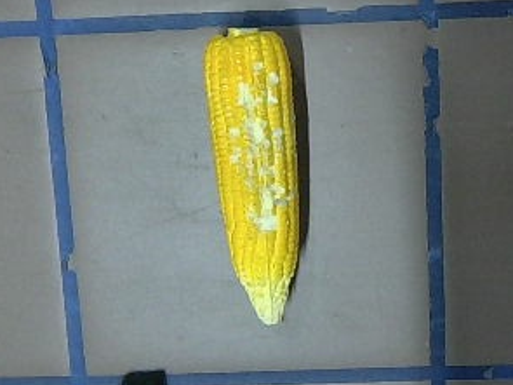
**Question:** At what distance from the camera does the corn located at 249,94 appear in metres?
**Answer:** 0.46

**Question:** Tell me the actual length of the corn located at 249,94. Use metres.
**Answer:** 0.18

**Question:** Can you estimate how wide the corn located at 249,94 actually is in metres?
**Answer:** 0.05

